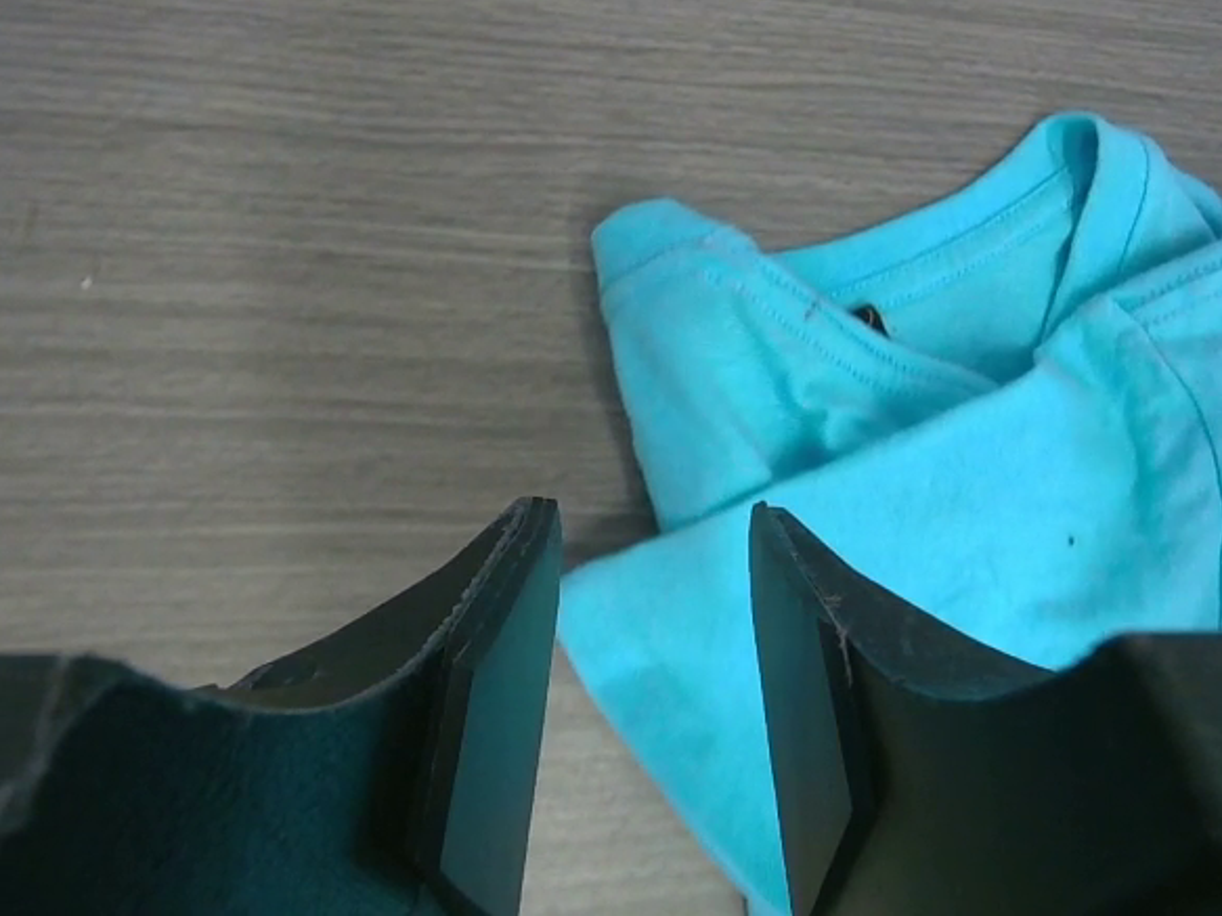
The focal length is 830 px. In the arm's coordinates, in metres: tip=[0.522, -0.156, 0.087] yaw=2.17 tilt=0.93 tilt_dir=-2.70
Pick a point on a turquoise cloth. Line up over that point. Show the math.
Turquoise cloth: at (1049, 460)
Going straight down, the gripper lands at: (604, 496)
Gap right in the image ≈ 0.116 m
Gap up in the image ≈ 0.009 m
Image right, in the arm's axes = (cos(yaw), sin(yaw)) = (cos(2.17), sin(2.17)) = (-0.564, 0.826)
Image up, in the arm's axes = (-sin(yaw), cos(yaw)) = (-0.826, -0.564)
Move = gap right × image right + gap up × image up = 0.116 × (-0.564, 0.826) + 0.009 × (-0.826, -0.564) = (-0.073, 0.091) m
Target = tip + move = (0.522, -0.156) + (-0.073, 0.091) = (0.449, -0.065) m
Length of the move = √((-0.073)² + 0.091²) = 0.117 m
Lined up to begin with (within 0.02 m)? 0.117 ≥ 0.02, so no
